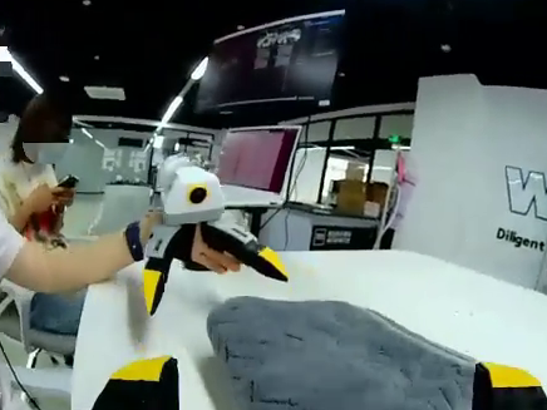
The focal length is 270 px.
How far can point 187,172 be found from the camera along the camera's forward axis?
309 mm

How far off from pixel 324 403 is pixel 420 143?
9.615 feet

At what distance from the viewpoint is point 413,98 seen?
3.154 meters

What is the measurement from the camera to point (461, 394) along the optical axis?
11.3 centimetres

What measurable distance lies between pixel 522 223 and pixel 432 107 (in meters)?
1.545

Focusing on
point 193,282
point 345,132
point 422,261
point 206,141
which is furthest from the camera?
point 206,141

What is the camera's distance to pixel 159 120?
5207 millimetres

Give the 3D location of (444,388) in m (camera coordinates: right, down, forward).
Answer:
(0.113, 0.123, 0.121)

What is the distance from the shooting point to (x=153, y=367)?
83 millimetres

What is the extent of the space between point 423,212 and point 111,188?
3376 millimetres

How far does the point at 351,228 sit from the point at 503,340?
7.488 ft

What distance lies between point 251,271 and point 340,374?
15.65 inches

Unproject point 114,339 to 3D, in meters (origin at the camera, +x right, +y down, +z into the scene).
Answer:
(-0.184, 0.135, 0.229)

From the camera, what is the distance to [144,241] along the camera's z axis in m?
0.371

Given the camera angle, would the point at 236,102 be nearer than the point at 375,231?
Yes

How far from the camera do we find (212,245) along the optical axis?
0.348 metres

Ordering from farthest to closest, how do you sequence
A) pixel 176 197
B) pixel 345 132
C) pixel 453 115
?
1. pixel 345 132
2. pixel 453 115
3. pixel 176 197

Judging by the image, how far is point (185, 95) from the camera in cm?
436.0

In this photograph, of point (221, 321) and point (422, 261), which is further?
point (422, 261)

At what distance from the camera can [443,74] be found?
229.7 cm

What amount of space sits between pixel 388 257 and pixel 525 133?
7.519 ft

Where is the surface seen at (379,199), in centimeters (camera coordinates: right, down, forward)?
(124.0, -7.9, 297.2)

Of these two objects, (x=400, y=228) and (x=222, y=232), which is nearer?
(x=222, y=232)
